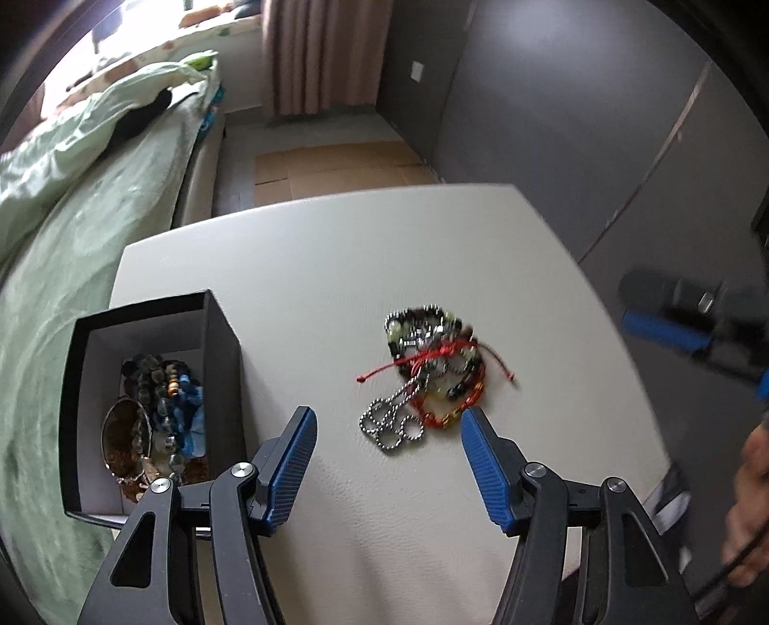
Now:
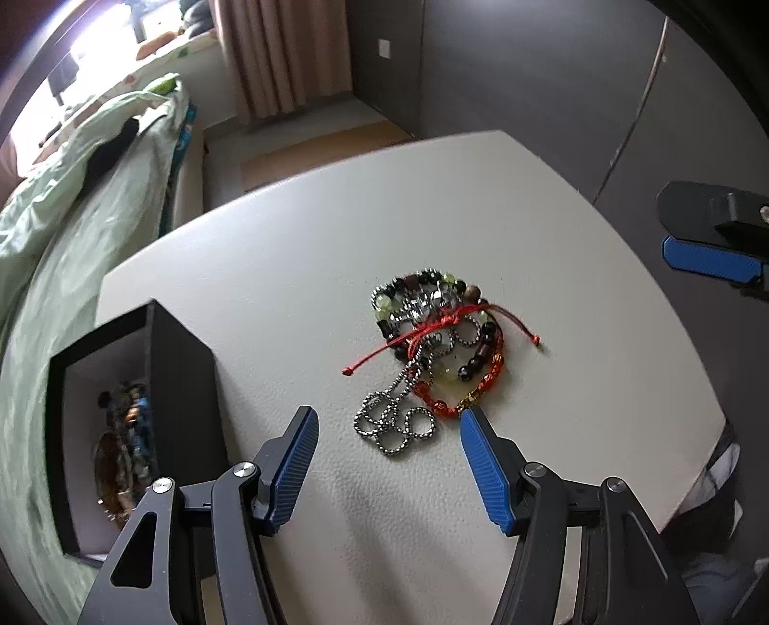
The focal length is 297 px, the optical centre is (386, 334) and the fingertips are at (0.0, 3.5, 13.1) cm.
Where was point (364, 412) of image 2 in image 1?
[369, 413]
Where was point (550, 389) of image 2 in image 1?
[517, 417]
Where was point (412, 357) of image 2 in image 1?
[414, 376]
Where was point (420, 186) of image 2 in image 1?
[434, 230]
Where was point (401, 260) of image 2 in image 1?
[411, 293]
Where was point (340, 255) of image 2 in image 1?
[360, 279]
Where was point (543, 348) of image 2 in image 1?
[516, 384]
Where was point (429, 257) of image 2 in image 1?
[434, 293]
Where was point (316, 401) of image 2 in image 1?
[330, 399]
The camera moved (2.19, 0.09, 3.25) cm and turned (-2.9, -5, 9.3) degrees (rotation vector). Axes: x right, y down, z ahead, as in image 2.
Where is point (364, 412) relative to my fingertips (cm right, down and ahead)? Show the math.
Same point in image 1: (369, 413)
Lens distortion: small
Corrected for the turn = (369, 413) rotated by (2.9, 5, -9.3) degrees = (407, 397)
Shift in x = 407 − 364 = 43 px
Pixels from centre = 407 − 386 = 21 px
Depth = (focal length × move right − pixels from centre × move ahead) / shift = (297 × 2.19 − 21 × 3.25) / 43 = (650.43 − 68.25) / 43 = 582.18 / 43 = 13.5 cm
Right of the camera = (x − centre x) × depth / focal length = (364 − 386) × 13.5 / 297 = -1.0 cm
Down from the camera = (y − centre y) × depth / focal length = (412 − 334) × 13.5 / 297 = 3.5 cm
From the fingertips = (right, down, depth) − fingertips = (-1.0, 3.5, 13.5) − (0.0, 3.5, 13.1) = (-1.0, 0.0, 0.4) cm
Between the fingers? yes
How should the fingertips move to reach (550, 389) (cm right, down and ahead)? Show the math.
Same point in image 1: (517, 417)
Lens distortion: too large to triangulate
Estimated depth ≈ 13.8 cm
Right of the camera ≈ 8.7 cm
Down from the camera ≈ 2.9 cm
From the fingertips = (right, down, depth) − fingertips = (8.7, 2.9, 13.8) − (0.0, 3.5, 13.1) = (8.7, -0.6, 0.7) cm
Between the fingers? no
